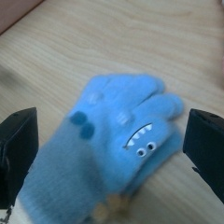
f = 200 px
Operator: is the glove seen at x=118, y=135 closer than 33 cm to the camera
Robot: yes
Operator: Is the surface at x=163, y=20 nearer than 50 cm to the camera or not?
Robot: yes
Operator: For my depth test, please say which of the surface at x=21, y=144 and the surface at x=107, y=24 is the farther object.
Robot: the surface at x=107, y=24
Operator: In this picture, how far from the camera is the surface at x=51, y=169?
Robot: 14.2 cm
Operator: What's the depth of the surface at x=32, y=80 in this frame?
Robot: 21.6 cm
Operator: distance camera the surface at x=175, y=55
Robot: 19.8 cm
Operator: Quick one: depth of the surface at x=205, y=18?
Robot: 21.7 cm
